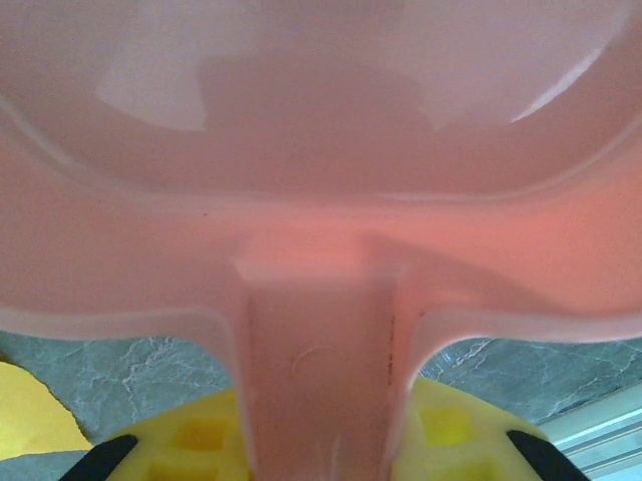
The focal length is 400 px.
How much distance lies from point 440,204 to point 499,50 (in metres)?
0.029

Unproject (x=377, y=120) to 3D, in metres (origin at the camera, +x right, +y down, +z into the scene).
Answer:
(0.011, -0.023, 0.073)

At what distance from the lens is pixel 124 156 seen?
0.248 ft

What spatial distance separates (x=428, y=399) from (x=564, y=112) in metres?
0.059

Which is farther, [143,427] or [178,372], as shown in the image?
[178,372]

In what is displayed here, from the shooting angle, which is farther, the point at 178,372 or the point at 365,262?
the point at 178,372

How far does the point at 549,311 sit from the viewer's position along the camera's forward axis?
0.199 feet

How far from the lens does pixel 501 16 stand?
6.7 cm

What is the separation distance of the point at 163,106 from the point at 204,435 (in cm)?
6.0

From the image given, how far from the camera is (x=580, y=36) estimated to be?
6.9 cm

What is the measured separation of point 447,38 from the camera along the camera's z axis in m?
0.068

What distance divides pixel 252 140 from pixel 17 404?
0.136 m

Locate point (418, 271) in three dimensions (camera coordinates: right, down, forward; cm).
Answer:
(1.6, 0.5, 6.3)

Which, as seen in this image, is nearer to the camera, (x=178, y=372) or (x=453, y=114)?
(x=453, y=114)

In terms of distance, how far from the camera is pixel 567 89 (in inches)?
2.85

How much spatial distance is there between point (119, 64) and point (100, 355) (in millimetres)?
92

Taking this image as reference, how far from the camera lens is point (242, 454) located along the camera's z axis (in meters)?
0.061

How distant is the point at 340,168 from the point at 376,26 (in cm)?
2.5

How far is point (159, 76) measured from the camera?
7.0 centimetres

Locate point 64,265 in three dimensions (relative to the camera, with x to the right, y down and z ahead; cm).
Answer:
(-4.1, 0.4, 6.3)

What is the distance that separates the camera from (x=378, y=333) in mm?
60
